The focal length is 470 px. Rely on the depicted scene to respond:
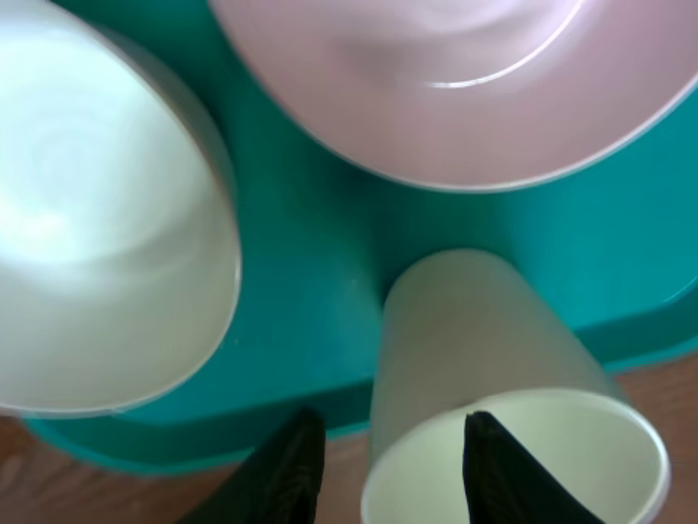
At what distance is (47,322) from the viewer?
161mm

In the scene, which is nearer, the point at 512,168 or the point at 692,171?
the point at 512,168

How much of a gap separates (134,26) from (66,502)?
0.238 metres

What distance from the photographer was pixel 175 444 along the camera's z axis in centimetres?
21.6

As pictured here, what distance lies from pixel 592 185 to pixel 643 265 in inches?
1.72

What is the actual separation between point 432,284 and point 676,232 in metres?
0.100

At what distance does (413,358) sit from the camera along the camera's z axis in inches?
4.84

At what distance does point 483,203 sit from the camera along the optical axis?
164 mm

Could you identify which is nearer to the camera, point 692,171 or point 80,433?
point 692,171

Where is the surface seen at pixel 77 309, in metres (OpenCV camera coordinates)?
(-0.089, 0.016, 0.165)

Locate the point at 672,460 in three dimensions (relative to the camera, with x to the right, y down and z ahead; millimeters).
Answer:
(174, 107, 236)

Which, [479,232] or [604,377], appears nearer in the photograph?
[604,377]

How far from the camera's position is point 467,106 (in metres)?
0.130

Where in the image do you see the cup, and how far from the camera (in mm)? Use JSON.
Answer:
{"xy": [482, 350], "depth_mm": 110}

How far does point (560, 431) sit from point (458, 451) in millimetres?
30

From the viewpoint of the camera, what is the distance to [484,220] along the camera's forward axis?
167mm

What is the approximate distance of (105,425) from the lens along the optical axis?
0.217 m

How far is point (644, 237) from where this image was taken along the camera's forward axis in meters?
0.168
